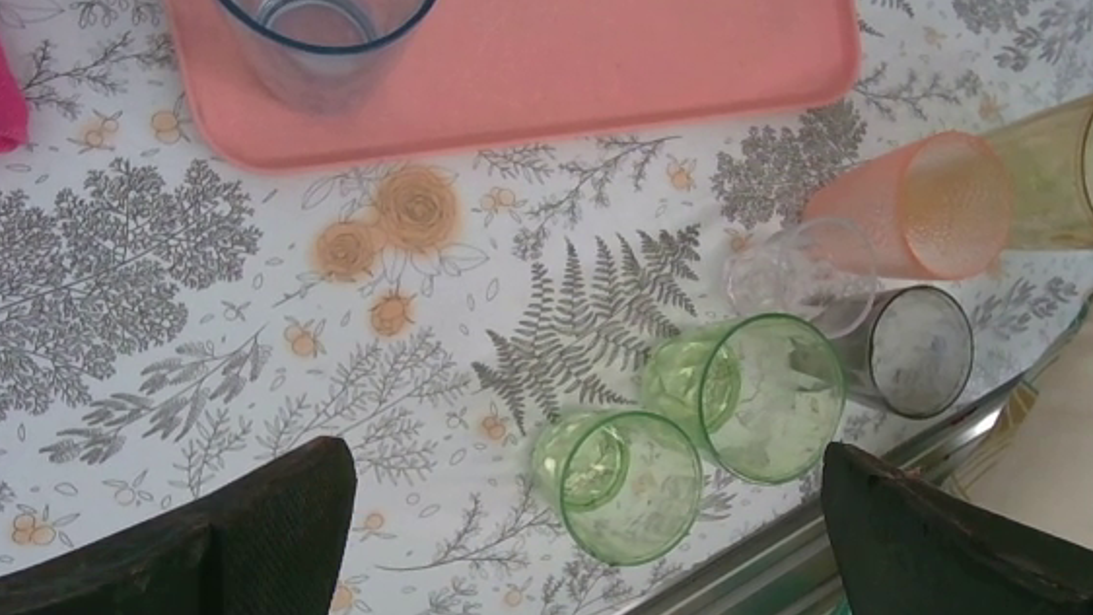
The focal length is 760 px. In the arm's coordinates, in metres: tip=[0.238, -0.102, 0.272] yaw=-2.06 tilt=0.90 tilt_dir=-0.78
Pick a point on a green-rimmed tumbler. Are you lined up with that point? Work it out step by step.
Green-rimmed tumbler: pixel (617, 470)
Spot straight below the gripper: (421, 385)
Gap right in the picture ≈ 0.093 m
Gap up in the picture ≈ -0.042 m
Picture right, in the arm's axes = (cos(yaw), sin(yaw)) = (cos(-2.06), sin(-2.06)) = (-0.470, -0.883)
Picture up, in the arm's axes = (-sin(yaw), cos(yaw)) = (0.883, -0.470)
Move = gap right × picture right + gap up × picture up = 0.093 × (-0.470, -0.883) + (-0.042) × (0.883, -0.470) = (-0.081, -0.062) m
Goal = tip + move = (0.238, -0.102) + (-0.081, -0.062) = (0.157, -0.164) m
Length of the move = √((-0.081)² + (-0.062)²) = 0.102 m
Lined up (within 0.02 m)? 0.102 ≥ 0.02, so no
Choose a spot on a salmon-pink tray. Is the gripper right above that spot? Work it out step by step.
Salmon-pink tray: pixel (596, 12)
Spot straight below the gripper: (421, 385)
Gap right in the picture ≈ 0.095 m
Gap up in the picture ≈ 0.203 m
Picture right, in the arm's axes = (cos(yaw), sin(yaw)) = (cos(-2.06), sin(-2.06)) = (-0.470, -0.883)
Picture up, in the arm's axes = (-sin(yaw), cos(yaw)) = (0.883, -0.470)
Move = gap right × picture right + gap up × picture up = 0.095 × (-0.470, -0.883) + 0.203 × (0.883, -0.470) = (0.135, -0.179) m
Goal = tip + move = (0.238, -0.102) + (0.135, -0.179) = (0.373, -0.281) m
Length of the move = √(0.135² + (-0.179)²) = 0.224 m
Lined up (within 0.02 m)? 0.224 ≥ 0.02, so no
